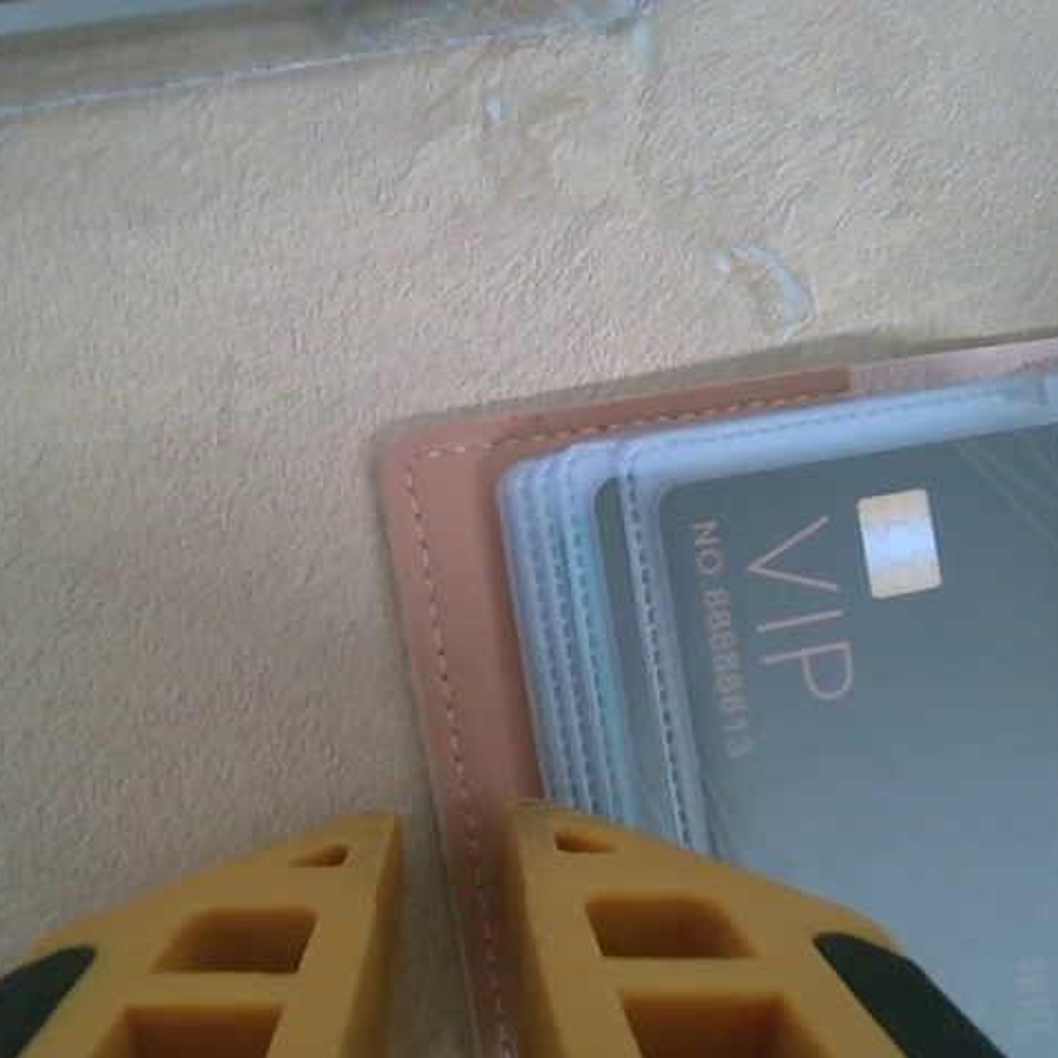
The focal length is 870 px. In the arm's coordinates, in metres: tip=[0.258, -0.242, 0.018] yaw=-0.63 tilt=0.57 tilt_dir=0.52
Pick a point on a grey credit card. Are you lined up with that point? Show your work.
Grey credit card: pixel (890, 665)
Where the gripper would land: (440, 835)
Offset right in the image: about 0.054 m
Offset up in the image: about 0.019 m
Image right, in the arm's axes = (cos(yaw), sin(yaw)) = (cos(-0.63), sin(-0.63)) = (0.808, -0.589)
Image up, in the arm's axes = (-sin(yaw), cos(yaw)) = (0.589, 0.808)
Move = offset right * image right + offset up * image up = 0.054 * (0.808, -0.589) + 0.019 * (0.589, 0.808) = (0.055, -0.016) m
Goal = tip + move = (0.258, -0.242) + (0.055, -0.016) = (0.313, -0.258) m
Length of the move = sqrt(0.055^2 + (-0.016)^2) = 0.057 m
Lined up (within 0.02 m)? 0.057 >= 0.02, so no
